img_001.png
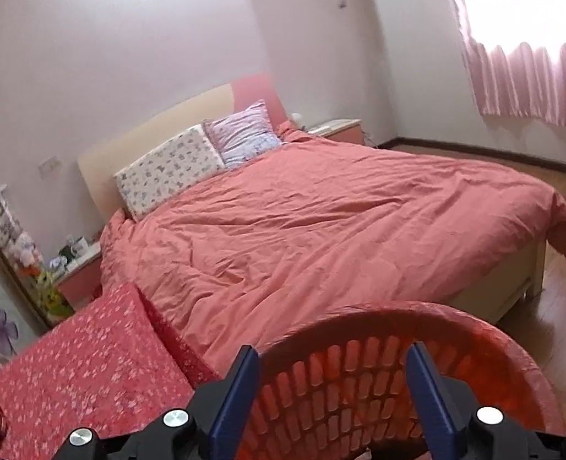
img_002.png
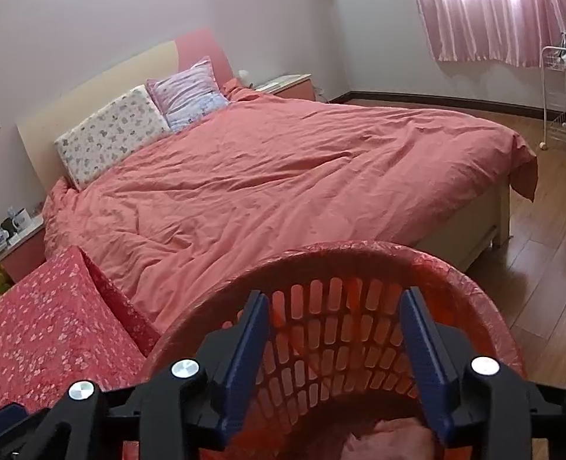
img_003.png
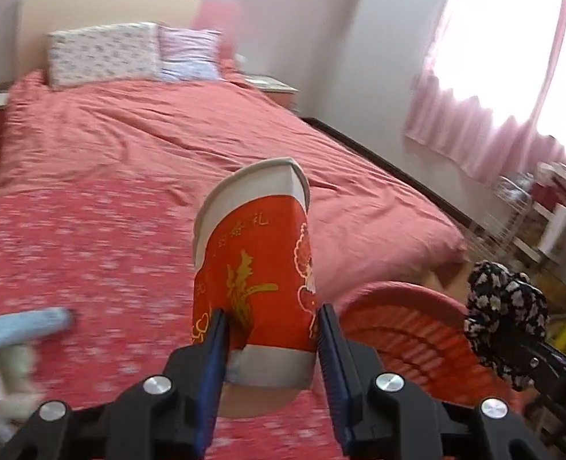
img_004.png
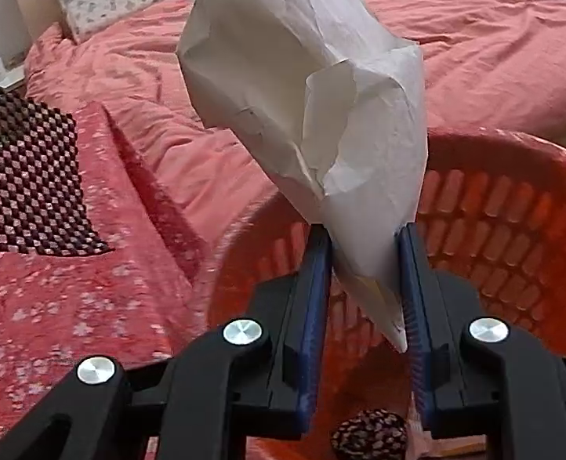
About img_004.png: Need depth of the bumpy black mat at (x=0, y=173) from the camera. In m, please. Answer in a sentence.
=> That's 0.163 m.
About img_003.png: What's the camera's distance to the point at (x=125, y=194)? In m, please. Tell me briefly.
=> Roughly 0.463 m from the viewpoint.
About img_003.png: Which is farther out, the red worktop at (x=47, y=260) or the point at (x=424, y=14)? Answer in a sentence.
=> The point at (x=424, y=14) is farther.
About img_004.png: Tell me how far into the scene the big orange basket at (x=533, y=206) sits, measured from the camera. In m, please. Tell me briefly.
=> About 0.312 m from the camera.
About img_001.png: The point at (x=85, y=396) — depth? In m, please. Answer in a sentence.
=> It's roughly 0.300 m from the lens.
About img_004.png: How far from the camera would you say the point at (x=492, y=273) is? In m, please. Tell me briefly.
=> Somewhere near 0.385 m.
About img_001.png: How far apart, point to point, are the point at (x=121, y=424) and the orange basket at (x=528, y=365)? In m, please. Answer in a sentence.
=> I'd say 0.337 m.
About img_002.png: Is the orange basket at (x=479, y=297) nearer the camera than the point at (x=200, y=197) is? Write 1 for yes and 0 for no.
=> 1
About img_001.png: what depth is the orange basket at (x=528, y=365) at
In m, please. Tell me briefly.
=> About 0.169 m from the camera.
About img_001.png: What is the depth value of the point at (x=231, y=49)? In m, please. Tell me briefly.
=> 2.258 m.
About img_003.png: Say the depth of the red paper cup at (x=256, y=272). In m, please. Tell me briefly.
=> Depth: 0.114 m.
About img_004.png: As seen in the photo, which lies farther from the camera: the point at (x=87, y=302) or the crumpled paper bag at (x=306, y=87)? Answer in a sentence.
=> That's the point at (x=87, y=302).
